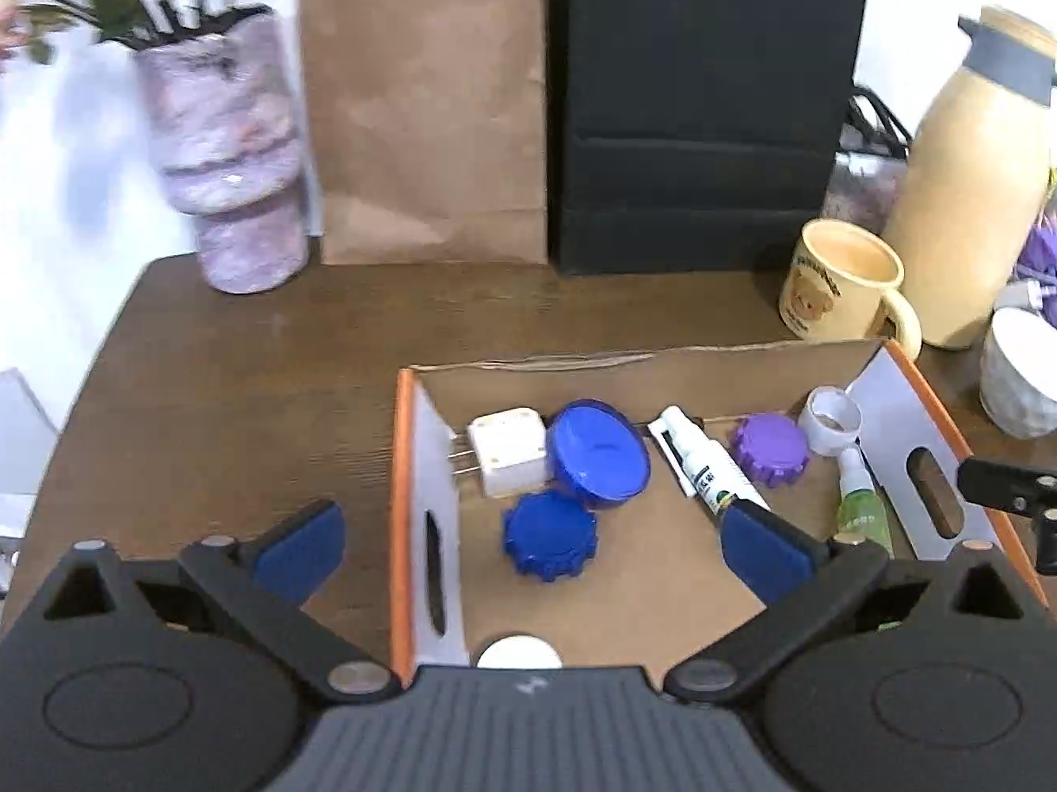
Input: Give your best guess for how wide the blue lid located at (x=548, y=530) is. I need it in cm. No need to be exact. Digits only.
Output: 5
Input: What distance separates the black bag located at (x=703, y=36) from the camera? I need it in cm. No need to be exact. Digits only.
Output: 39
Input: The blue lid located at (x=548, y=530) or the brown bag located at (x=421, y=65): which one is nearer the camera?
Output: blue lid
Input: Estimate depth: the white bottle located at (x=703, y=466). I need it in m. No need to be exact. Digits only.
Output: 0.34
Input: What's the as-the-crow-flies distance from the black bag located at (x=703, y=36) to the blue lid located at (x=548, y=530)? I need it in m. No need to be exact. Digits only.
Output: 0.37
